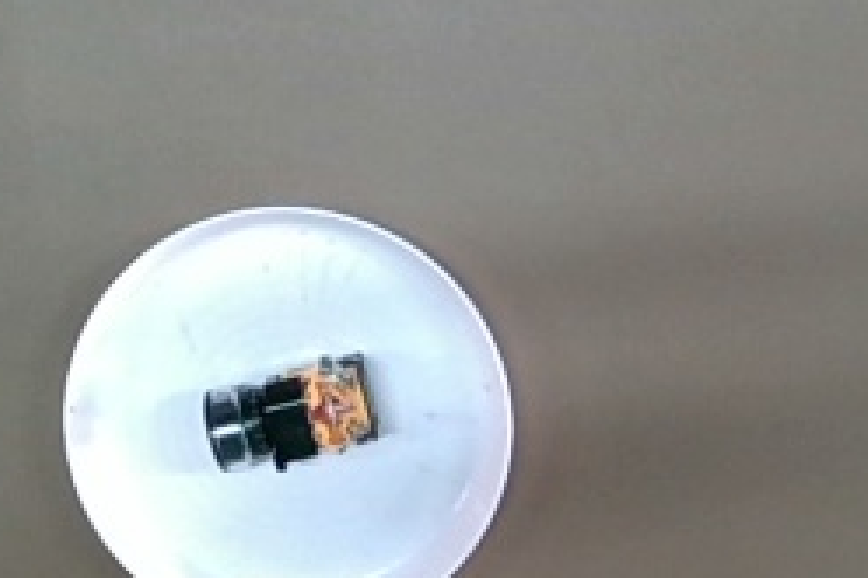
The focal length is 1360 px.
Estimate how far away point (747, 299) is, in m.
0.569
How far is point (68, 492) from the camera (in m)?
0.584
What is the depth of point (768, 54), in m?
0.550
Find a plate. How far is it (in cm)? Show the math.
Location: (323, 548)
Edge pixels: (64, 422), (512, 422)
Size in pixels = 512 − 64 = 448 px
Physical size ≈ 18.6 cm
Depth = focal length × physical size ÷ size in pixels = 1360 × 18.6 ÷ 448 = 56.5 cm
